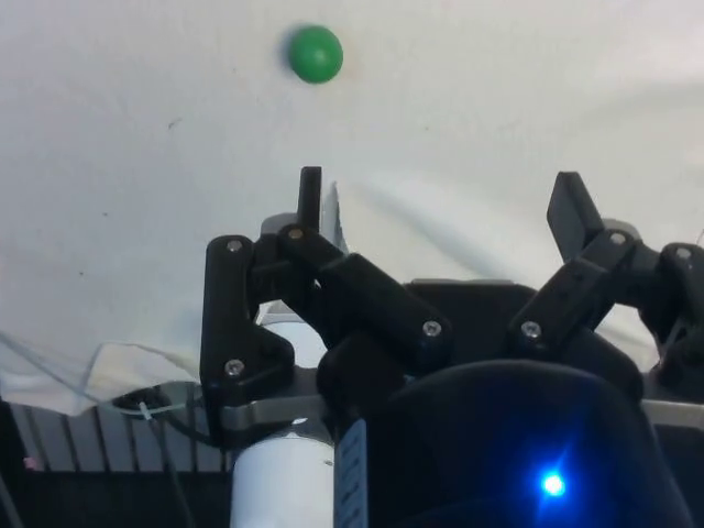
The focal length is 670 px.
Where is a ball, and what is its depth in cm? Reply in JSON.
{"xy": [316, 54], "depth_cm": 51.8}
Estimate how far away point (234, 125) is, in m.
0.60
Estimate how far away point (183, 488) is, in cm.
96.0
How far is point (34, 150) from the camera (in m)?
0.60
